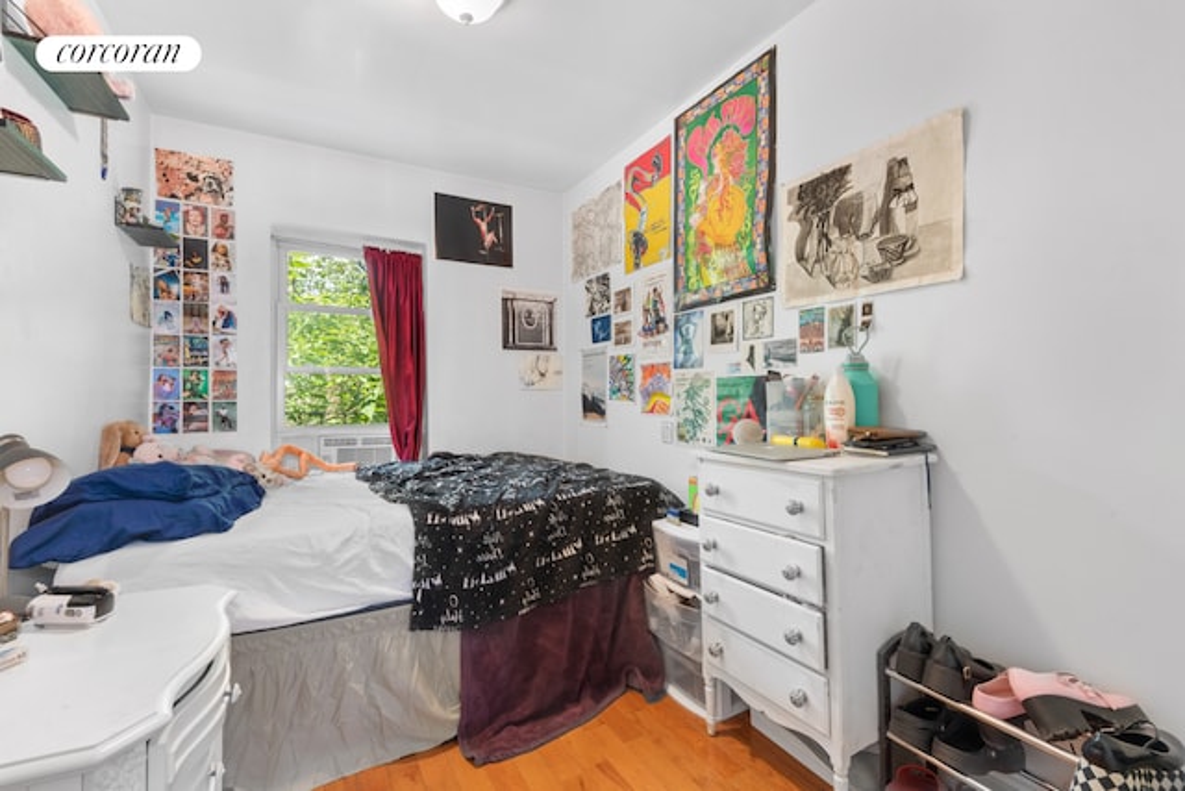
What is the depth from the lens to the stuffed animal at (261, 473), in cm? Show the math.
Edge pixels: (247, 457), (281, 486)
True span across the line of sight ≈ 20.6 cm
Apparent span = sqrt((281 - 247)^2 + (486 - 457)^2) = 45 px
Focal length ≈ 520 px
Distance = focal length * true span / apparent span = 520 * 20.6 / 45 = 238.0 cm
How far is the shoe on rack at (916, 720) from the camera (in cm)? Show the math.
Edge pixels: (923, 695), (907, 742)
True span across the line of sight ≈ 13.3 cm
Apparent span = sqrt((923 - 907)^2 + (742 - 695)^2) = 50 px
Distance = focal length * true span / apparent span = 520 * 13.3 / 50 = 138.3 cm
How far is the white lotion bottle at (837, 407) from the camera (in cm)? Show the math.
Edge pixels: (839, 366), (838, 448)
True span across the line of sight ≈ 26.2 cm
Apparent span = sqrt((839 - 838)^2 + (448 - 366)^2) = 82 px
Distance = focal length * true span / apparent span = 520 * 26.2 / 82 = 166.1 cm
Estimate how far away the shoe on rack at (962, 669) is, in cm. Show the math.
Edge pixels: (933, 643), (992, 678)
True span across the line of sight ≈ 17.7 cm
Apparent span = sqrt((992 - 933)^2 + (678 - 643)^2) = 69 px
Distance = focal length * true span / apparent span = 520 * 17.7 / 69 = 133.4 cm
